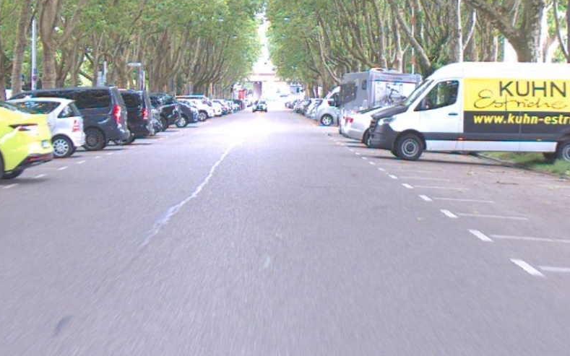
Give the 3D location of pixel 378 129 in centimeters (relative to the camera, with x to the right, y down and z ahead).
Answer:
(251, -124, 3133)

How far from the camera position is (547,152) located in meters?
32.8

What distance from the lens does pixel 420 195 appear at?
18.4 meters

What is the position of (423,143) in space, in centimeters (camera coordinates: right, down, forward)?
(370, -89, 3110)

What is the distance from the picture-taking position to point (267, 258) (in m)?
11.2

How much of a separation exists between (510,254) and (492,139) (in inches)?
778

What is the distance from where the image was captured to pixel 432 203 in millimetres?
16995

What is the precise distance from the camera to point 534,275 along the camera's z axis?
10281mm

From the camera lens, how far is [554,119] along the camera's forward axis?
102ft

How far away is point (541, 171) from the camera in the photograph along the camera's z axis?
27.5 m

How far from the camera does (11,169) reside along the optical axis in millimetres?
21217

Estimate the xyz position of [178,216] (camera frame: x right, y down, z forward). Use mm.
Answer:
(-1373, 459, 15040)

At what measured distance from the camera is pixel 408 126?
30956 millimetres
